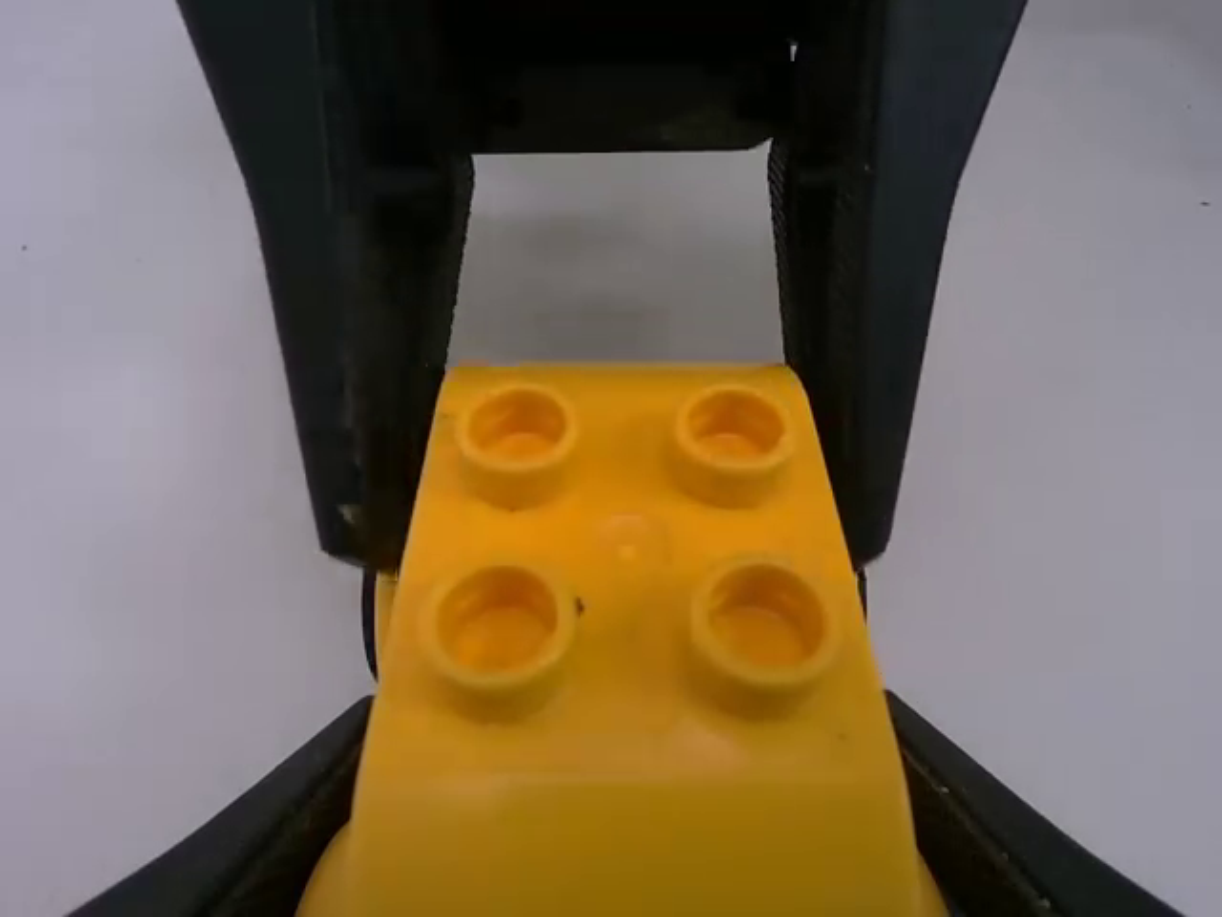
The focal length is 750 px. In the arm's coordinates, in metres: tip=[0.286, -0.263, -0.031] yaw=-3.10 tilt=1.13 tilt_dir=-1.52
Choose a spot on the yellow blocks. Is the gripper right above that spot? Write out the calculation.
Yellow blocks: at (634, 822)
Where the gripper would land: (631, 736)
Error right in the image ≈ 0.001 m
Error up in the image ≈ -0.021 m
Image right, in the arm's axes = (cos(yaw), sin(yaw)) = (cos(-3.10), sin(-3.10)) = (-0.999, -0.042)
Image up, in the arm's axes = (-sin(yaw), cos(yaw)) = (0.042, -0.999)
Move = error right × image right + error up × image up = 0.001 × (-0.999, -0.042) + (-0.021) × (0.042, -0.999) = (-0.002, 0.021) m
New position = tip + move = (0.286, -0.263) + (-0.002, 0.021) = (0.284, -0.242) m
Distance to move = √((-0.002)² + 0.021²) = 0.021 m
Lined up (within 0.02 m)? 0.021 ≥ 0.02, so no
